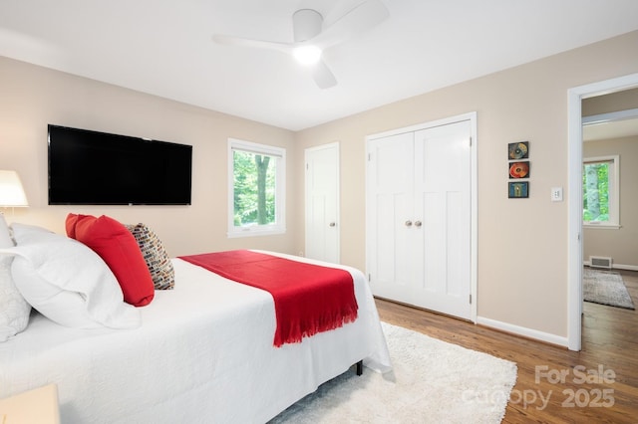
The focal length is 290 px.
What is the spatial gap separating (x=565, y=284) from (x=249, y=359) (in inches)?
102

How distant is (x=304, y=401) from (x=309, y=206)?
314 cm

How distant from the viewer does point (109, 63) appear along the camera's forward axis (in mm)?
2551

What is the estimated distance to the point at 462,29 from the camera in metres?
2.10

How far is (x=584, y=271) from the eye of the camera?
5059 millimetres

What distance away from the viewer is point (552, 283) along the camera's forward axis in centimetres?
247

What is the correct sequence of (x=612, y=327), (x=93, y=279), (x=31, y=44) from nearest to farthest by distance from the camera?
(x=93, y=279) < (x=31, y=44) < (x=612, y=327)

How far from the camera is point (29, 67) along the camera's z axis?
254 cm

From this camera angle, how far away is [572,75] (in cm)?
238

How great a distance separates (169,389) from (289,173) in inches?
151

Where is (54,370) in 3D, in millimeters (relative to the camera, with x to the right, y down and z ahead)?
(-824, 495, 902)

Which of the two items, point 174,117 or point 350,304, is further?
point 174,117

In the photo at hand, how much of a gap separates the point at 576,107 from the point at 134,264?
329cm

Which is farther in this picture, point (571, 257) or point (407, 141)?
point (407, 141)

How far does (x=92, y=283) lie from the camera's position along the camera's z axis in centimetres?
110

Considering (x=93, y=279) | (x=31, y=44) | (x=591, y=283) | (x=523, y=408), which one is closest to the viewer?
(x=93, y=279)

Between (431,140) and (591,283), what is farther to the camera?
(591,283)

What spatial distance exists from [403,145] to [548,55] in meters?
1.47

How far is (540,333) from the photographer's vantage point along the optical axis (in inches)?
99.3

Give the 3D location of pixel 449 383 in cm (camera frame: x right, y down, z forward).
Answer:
(84, 112, 188)

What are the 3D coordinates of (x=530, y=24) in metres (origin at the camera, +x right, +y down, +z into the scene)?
(1.50, -1.33, 2.05)

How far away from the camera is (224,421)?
127 cm

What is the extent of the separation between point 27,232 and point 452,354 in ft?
8.80
